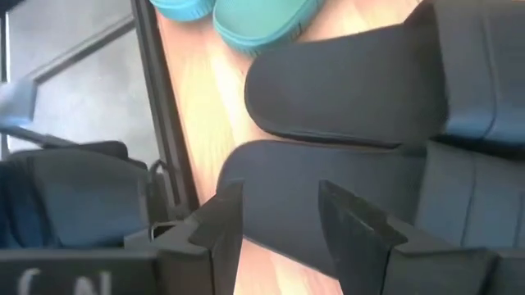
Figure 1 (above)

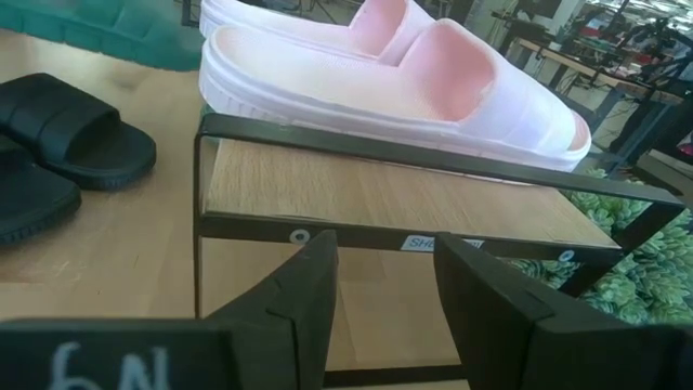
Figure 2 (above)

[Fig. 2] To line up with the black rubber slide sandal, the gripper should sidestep left.
